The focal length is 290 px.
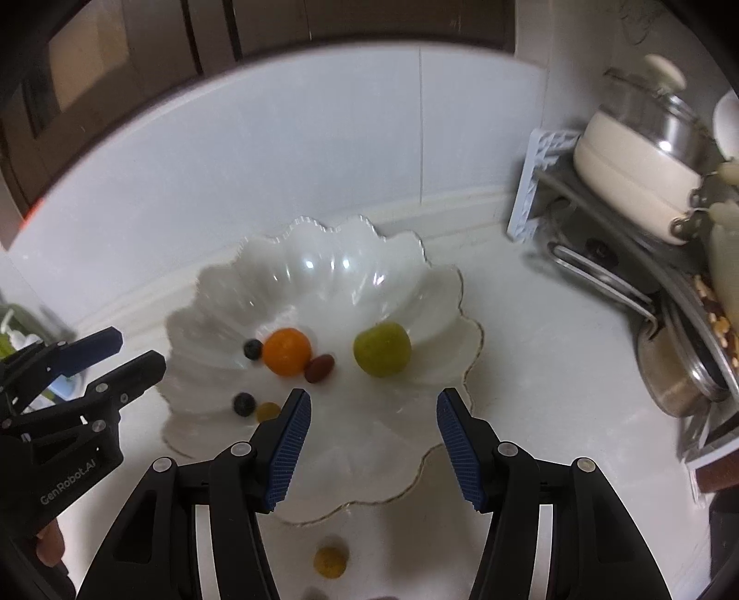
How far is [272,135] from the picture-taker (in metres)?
0.220

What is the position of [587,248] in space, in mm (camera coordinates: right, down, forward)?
(293, -95, 302)

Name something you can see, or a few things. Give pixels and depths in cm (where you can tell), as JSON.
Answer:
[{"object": "small yellowish fruit", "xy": [268, 411], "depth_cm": 22.1}, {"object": "scalloped white bowl", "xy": [444, 296], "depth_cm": 23.9}, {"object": "small brown fruit", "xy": [320, 368], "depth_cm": 24.7}, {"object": "green fruit", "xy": [382, 350], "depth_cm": 22.3}, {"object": "orange fruit", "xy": [287, 351], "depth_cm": 23.8}, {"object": "yellow fruit", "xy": [329, 562]}]

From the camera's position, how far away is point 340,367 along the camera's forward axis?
261 mm

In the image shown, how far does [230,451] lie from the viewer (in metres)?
0.071

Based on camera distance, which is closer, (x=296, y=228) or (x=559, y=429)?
(x=559, y=429)

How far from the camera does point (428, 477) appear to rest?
0.669 feet

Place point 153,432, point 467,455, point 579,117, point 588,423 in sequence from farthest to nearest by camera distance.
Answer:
point 579,117, point 153,432, point 588,423, point 467,455

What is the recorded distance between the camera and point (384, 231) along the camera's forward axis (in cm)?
33.5

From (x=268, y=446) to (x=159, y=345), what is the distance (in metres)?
0.339

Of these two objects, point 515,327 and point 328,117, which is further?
point 515,327

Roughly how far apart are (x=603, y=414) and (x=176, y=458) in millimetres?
443

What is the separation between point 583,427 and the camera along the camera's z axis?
0.678ft

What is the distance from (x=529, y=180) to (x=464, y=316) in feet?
0.634

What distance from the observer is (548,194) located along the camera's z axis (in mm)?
296

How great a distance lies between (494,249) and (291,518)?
0.374 m

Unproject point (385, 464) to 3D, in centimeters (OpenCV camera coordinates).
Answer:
(0.8, 10.2, 18.0)

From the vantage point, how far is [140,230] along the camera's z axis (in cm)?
23.1
